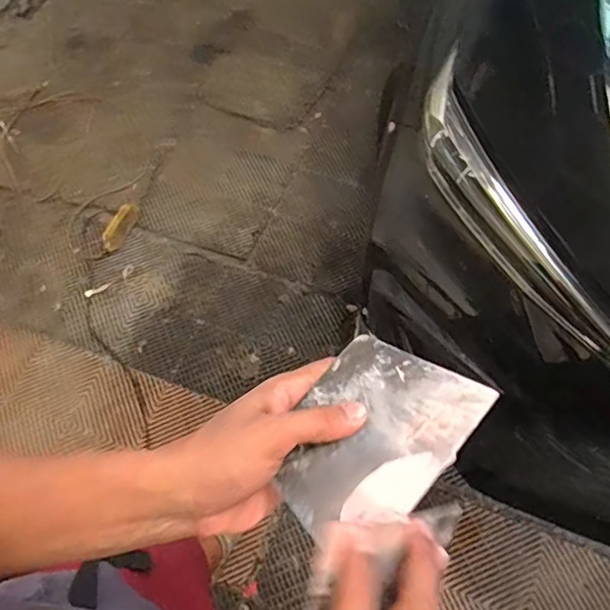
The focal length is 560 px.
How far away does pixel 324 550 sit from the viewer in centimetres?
28.7

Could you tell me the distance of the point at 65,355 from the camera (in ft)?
5.27

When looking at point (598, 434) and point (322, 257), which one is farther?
point (322, 257)

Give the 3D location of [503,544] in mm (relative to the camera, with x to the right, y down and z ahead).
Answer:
(479, 577, 1355)

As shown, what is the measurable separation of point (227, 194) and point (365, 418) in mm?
1558

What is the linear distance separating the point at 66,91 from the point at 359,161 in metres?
1.11

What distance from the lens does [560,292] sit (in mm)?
862

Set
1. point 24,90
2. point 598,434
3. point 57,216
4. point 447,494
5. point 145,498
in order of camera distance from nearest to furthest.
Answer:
point 145,498, point 598,434, point 447,494, point 57,216, point 24,90

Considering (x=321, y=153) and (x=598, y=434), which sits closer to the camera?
(x=598, y=434)

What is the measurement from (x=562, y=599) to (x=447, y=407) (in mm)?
1216

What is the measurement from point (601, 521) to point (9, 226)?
1.79 meters

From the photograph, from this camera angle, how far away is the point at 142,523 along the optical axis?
338 millimetres

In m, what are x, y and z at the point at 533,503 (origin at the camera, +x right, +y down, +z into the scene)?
(0.420, 0.365, 1.034)

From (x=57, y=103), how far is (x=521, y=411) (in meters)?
1.91

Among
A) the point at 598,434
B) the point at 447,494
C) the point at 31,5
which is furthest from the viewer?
the point at 31,5

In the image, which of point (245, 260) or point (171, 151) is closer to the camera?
point (245, 260)

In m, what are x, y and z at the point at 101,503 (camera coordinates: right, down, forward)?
(-0.121, 0.119, 0.336)

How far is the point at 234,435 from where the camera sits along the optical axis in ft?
1.11

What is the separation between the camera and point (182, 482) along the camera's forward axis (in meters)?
0.33

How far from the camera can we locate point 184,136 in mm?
1941

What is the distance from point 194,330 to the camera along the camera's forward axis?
164.9 cm

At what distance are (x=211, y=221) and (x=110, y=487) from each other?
59.96 inches

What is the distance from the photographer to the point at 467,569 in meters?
1.34
